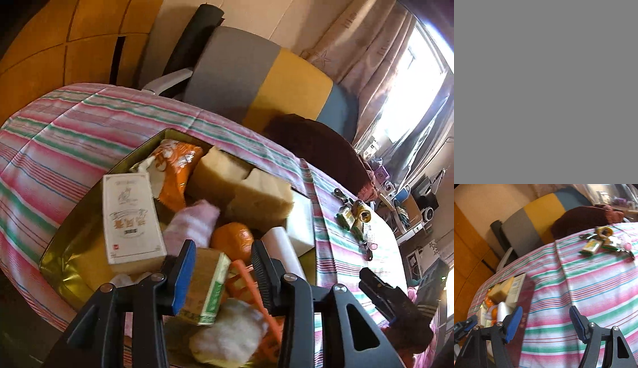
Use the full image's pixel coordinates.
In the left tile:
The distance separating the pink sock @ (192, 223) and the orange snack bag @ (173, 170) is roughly 2.7 inches.
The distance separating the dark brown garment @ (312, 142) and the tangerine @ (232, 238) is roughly 30.1 inches.
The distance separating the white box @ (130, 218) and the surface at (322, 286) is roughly 12.1 inches.
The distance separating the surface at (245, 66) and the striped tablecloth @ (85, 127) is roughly 32.8 inches.
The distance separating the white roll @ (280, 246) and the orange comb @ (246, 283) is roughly 2.3 inches.
